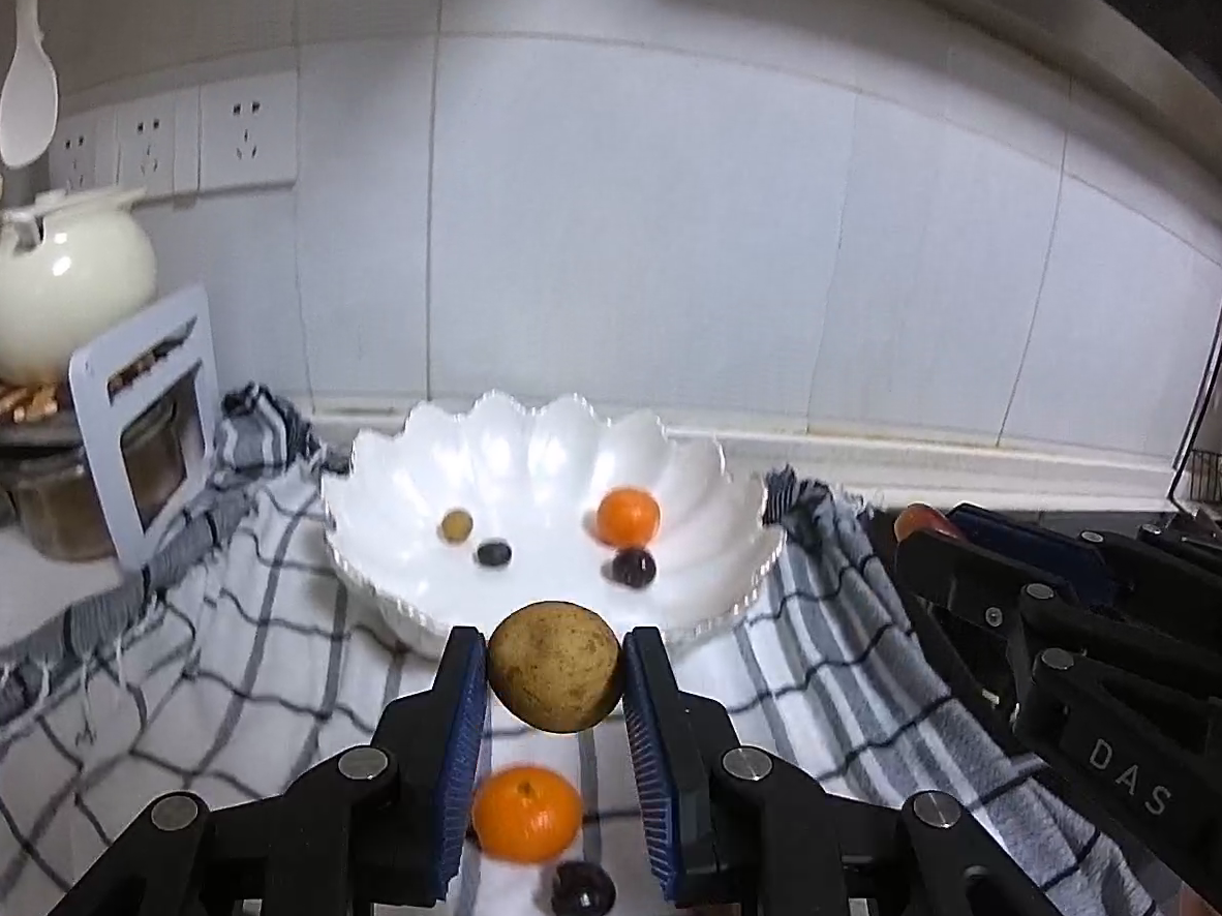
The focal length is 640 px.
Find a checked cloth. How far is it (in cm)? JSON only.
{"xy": [200, 711], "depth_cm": 29.5}
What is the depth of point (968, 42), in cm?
37.5
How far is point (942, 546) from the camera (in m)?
0.145
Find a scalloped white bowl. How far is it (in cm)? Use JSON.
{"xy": [406, 494], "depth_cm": 44.8}
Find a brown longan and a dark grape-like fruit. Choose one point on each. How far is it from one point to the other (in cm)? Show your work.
Brown longan: at (553, 665), depth ≈ 11.4 cm
Dark grape-like fruit: at (582, 892), depth ≈ 21.7 cm
Offset across the image ≈ 13.2 cm
Depth offset = 21.7 - 11.4 = 10.3 cm
Distance = √(offset across the image² + depth offset²) = √(13.2² + 10.3²) = 16.7 cm
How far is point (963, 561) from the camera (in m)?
0.137
